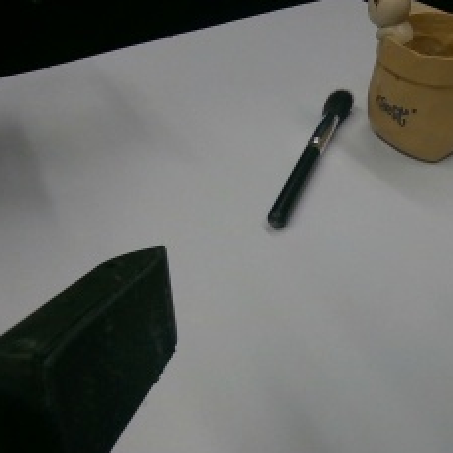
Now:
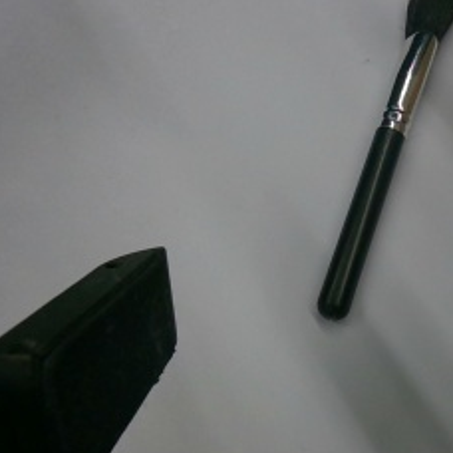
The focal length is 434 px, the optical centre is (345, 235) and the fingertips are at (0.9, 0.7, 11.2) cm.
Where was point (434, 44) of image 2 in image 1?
[336, 117]
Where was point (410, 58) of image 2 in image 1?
[324, 121]
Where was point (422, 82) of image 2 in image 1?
[330, 131]
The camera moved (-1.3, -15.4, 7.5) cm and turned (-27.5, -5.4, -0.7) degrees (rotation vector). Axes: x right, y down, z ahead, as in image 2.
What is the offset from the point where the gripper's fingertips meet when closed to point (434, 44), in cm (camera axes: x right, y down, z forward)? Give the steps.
Same point in image 1: (336, 117)
Lens distortion: small
With the camera's turn undone = (336, 117) rotated by (27.5, 5.4, 0.7) degrees = (385, -167)
Disparity in y = -167 − 44 = -211 px
Pixels from centre = -167 − 235 = -402 px
Depth = (focal length × move down − pixels from centre × move ahead) / disparity = (434 × (-15.4) − (-402) × 7.5) / (-211) = (-6683.6 − (-3015)) / (-211) = -3668.6 / (-211) = 17.4 cm
Right of the camera = (x − centre x) × depth / focal length = (434 − 345) × 17.4 / 434 = 3.6 cm
Down from the camera = (y − centre y) × depth / focal length = (44 − 235) × 17.4 / 434 = -7.7 cm
From the fingertips = (right, down, depth) − fingertips = (3.6, -7.7, 17.4) − (0.9, 0.7, 11.2) = (2.7, -8.4, 6.2) cm
Between the fingers? no
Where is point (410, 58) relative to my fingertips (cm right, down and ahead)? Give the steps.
Same point in image 1: (324, 121)
Lens distortion: small
With the camera's turn undone = (324, 121) rotated by (27.5, 5.4, 0.7) degrees = (369, -159)
Disparity in y = -159 − 58 = -217 px
Pixels from centre = -159 − 235 = -394 px
Depth = (focal length × move down − pixels from centre × move ahead) / disparity = (434 × (-15.4) − (-394) × 7.5) / (-217) = (-6683.6 − (-2955)) / (-217) = -3728.6 / (-217) = 17.2 cm
Right of the camera = (x − centre x) × depth / focal length = (410 − 345) × 17.2 / 434 = 2.6 cm
Down from the camera = (y − centre y) × depth / focal length = (58 − 235) × 17.2 / 434 = -7.0 cm
From the fingertips = (right, down, depth) − fingertips = (2.6, -7.0, 17.2) − (0.9, 0.7, 11.2) = (1.7, -7.7, 6.0) cm
Between the fingers? no
